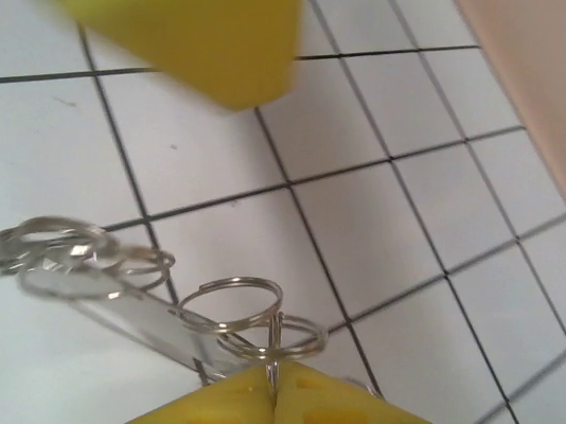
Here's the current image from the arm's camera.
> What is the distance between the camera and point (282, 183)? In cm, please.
approx. 28.7 centimetres
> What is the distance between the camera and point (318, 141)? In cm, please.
approx. 31.5 centimetres
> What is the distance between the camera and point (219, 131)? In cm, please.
approx. 28.0 centimetres
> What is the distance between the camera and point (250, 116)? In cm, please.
approx. 29.6 centimetres
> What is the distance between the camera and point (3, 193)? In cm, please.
approx. 20.8 centimetres
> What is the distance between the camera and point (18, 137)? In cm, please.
approx. 22.2 centimetres
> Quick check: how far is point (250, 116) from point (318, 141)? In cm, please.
approx. 5.5 centimetres
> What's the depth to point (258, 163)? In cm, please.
approx. 28.4 centimetres
